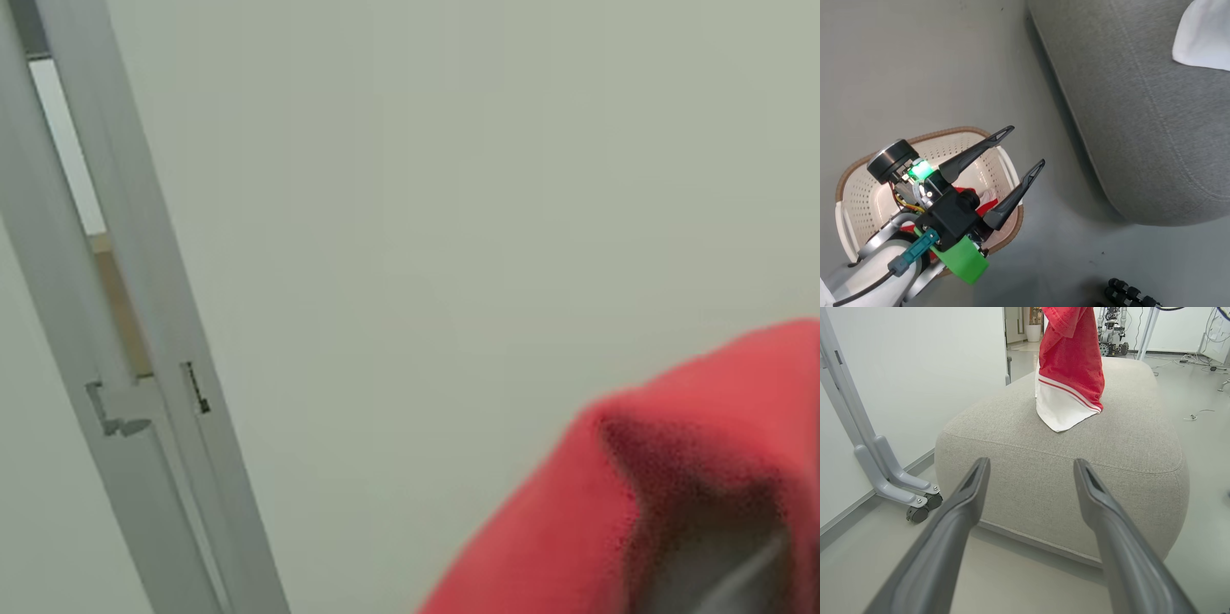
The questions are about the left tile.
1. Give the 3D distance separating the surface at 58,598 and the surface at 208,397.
Just about 6.1 inches.
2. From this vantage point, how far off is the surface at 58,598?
Depth: 28.7 inches.
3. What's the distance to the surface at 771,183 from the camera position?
About 29.1 inches.
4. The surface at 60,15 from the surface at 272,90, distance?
About 4.4 inches.
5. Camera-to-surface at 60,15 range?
It's 25.2 inches away.
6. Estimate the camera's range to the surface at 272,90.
Around 26.3 inches.
